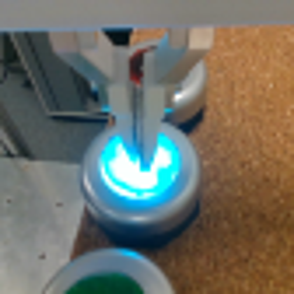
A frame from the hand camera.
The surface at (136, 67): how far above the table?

Approx. 1.6 inches.

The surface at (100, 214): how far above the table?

Approx. 1.2 inches.

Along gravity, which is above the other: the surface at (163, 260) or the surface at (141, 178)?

The surface at (141, 178).

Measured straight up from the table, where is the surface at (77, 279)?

Approx. 1.4 inches.

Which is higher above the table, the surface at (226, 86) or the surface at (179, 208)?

The surface at (179, 208).

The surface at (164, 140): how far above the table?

Approx. 1.8 inches.

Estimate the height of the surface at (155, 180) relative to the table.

Approx. 1.7 inches.

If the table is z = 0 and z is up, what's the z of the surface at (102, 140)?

Approx. 1.7 inches.

